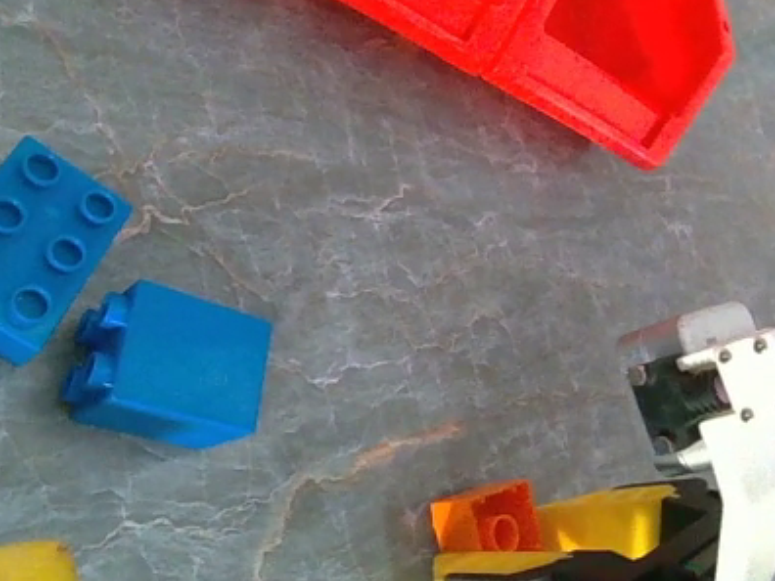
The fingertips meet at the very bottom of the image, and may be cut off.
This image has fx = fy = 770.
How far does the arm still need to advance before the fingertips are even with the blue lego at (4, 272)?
Roughly 96 millimeters.

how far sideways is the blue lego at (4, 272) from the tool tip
107 millimeters left or so.

